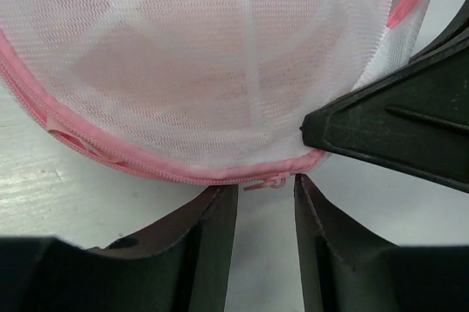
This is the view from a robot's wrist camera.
left or right to line up w/ the bag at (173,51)?
=> Left.
By how much should the gripper move forward to bring its tips level with the bag?
=> Around 8 millimetres.
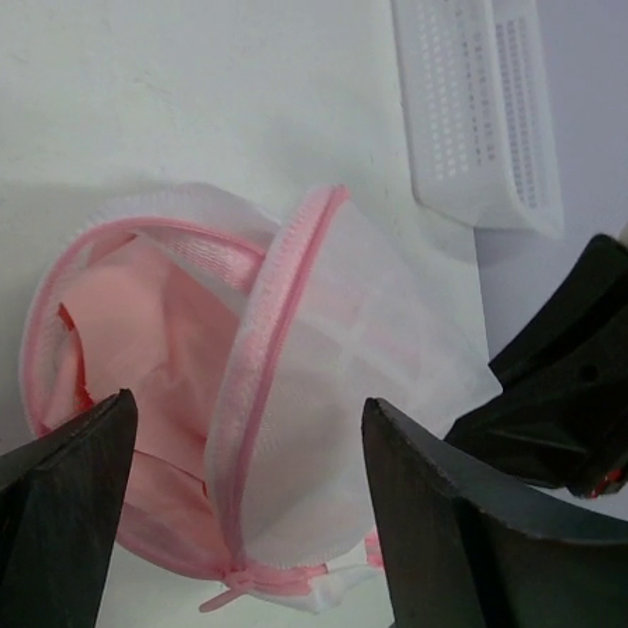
By how much should the gripper move forward to bring its tips level with the laundry bag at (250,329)?
=> Around 10 millimetres.
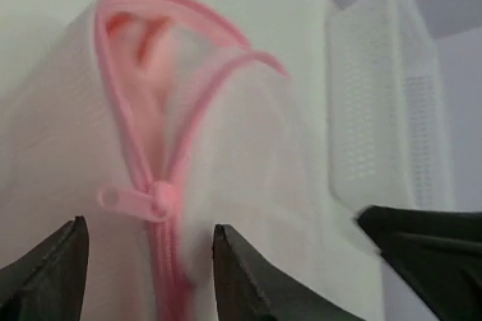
By how much should the gripper move forward to bring its tips level with the laundry bag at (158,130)?
=> Around 42 millimetres.
